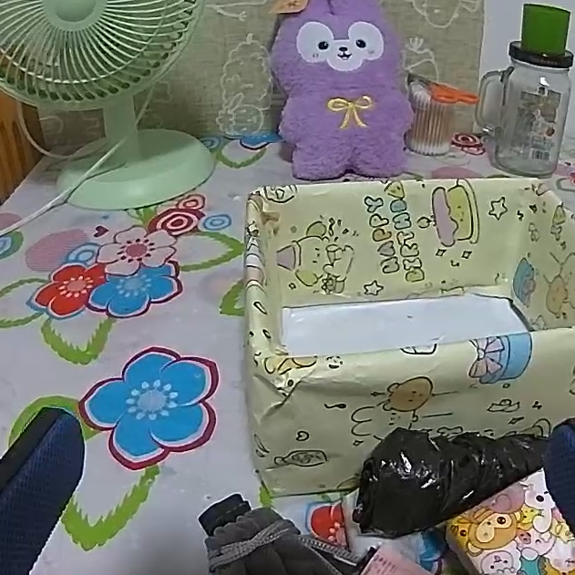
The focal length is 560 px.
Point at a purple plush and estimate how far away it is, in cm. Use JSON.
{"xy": [341, 81], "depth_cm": 54.4}
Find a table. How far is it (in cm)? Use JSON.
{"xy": [140, 528], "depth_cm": 24.7}
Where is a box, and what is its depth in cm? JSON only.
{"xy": [450, 391], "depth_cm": 22.5}
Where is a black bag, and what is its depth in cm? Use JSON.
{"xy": [441, 477], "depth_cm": 21.2}
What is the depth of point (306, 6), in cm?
56.6
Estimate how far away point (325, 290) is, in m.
0.370
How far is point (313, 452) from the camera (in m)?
0.238
